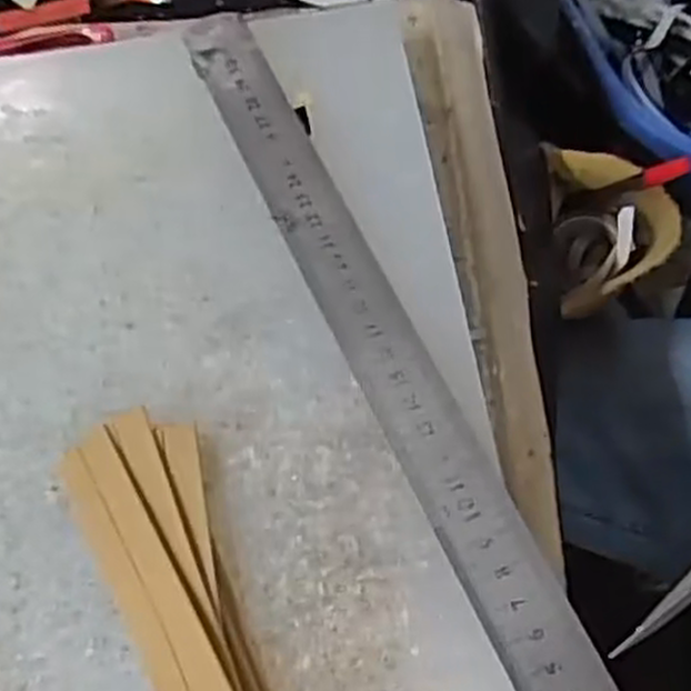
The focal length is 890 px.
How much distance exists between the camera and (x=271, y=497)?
27.4 cm

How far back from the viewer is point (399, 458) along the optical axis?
27.5cm

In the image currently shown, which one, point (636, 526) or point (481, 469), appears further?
point (636, 526)

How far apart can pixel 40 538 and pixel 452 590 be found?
0.415 feet

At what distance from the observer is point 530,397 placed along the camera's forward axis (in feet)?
1.027

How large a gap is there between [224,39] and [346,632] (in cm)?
23.5

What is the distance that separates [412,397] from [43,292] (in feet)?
0.442

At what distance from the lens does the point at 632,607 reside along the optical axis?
18.90 inches

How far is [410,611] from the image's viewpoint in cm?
25.2

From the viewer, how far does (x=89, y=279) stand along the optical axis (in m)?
0.319

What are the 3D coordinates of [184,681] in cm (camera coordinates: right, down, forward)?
(-4.2, 8.8, 23.2)

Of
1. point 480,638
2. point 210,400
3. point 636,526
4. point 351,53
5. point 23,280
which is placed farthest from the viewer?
point 636,526

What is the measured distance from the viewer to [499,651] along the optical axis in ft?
0.796

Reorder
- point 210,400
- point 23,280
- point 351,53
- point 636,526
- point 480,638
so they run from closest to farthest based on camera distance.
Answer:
point 480,638 → point 210,400 → point 23,280 → point 351,53 → point 636,526

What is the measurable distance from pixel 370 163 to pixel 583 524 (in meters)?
0.243

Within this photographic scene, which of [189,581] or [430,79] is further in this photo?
[430,79]

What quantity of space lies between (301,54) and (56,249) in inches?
4.86

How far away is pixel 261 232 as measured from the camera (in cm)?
32.2

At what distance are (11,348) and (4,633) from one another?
0.315 ft

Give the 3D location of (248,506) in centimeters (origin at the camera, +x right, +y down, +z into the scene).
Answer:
(-3.0, 4.9, 27.3)

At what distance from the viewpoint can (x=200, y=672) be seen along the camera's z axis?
0.767ft

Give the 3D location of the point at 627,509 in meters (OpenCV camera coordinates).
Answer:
(0.146, 0.085, 0.447)

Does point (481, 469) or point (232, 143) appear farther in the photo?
point (232, 143)
